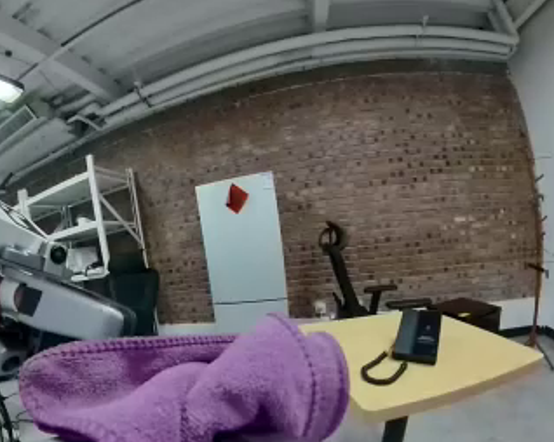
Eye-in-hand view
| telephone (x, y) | (417, 333) |
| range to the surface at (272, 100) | 238 centimeters |
